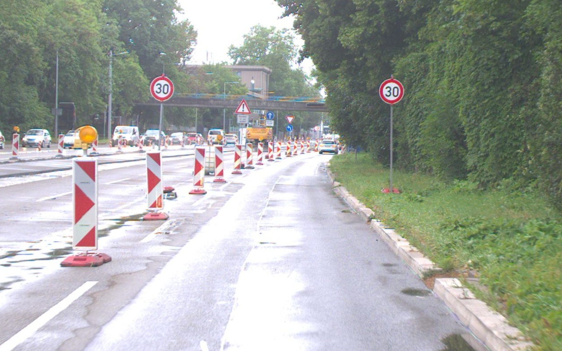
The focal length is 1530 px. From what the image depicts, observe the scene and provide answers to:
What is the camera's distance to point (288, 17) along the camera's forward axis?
62852 millimetres

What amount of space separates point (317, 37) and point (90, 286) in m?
46.8

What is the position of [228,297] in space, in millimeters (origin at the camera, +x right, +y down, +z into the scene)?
(-490, 1137, 14321)

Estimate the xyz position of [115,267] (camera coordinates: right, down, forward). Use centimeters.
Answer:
(-190, 104, 1758)

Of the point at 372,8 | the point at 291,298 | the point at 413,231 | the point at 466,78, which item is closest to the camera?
the point at 291,298

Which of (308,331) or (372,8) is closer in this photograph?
(308,331)

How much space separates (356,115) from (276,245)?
5196 centimetres

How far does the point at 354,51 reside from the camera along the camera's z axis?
61.4 metres

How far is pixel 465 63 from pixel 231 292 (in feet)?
93.2

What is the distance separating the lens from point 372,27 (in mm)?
55214

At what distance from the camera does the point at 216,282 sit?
16.2 metres

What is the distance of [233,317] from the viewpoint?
1305 cm

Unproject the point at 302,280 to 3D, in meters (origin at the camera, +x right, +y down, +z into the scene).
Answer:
(0.22, 1.12, 16.35)

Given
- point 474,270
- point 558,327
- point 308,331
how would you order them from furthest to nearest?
point 474,270
point 308,331
point 558,327

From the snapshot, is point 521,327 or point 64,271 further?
point 64,271

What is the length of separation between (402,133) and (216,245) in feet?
130

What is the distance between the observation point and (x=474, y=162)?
133ft

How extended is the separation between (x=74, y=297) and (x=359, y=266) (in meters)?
4.79

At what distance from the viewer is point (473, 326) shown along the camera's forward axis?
12543mm

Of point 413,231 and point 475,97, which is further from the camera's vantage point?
point 475,97

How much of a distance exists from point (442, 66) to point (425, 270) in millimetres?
32556

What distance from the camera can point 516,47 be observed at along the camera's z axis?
3536cm

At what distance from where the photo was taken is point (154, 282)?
632 inches
